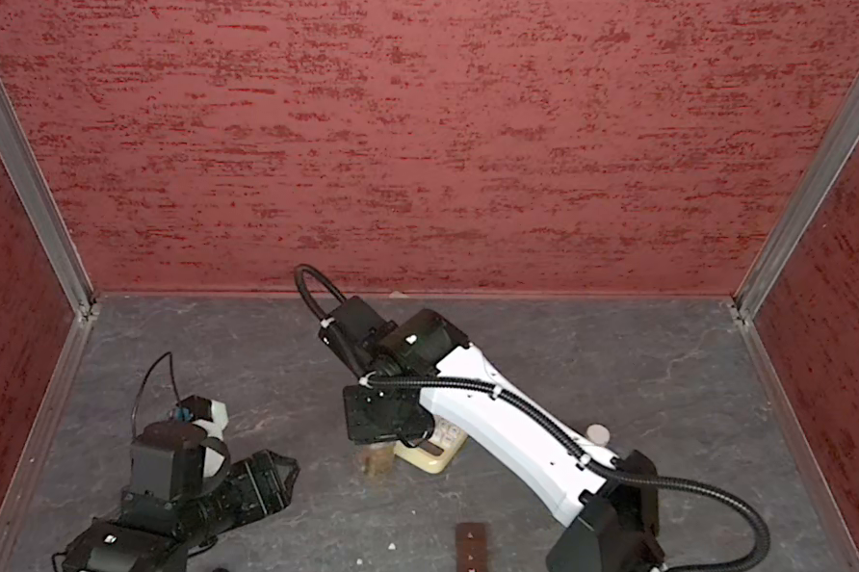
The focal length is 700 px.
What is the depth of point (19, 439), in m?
1.10
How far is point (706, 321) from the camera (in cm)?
120.6
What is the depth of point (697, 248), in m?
1.19
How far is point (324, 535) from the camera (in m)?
0.96
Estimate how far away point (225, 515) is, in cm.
70.7
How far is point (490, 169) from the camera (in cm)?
105.6
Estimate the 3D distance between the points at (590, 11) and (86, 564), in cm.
84.6
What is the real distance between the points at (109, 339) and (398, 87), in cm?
63.6
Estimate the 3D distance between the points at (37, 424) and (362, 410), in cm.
62.8
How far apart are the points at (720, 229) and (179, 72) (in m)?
0.88
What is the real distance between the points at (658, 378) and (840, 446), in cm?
27.0
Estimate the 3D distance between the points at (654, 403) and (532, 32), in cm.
58.3
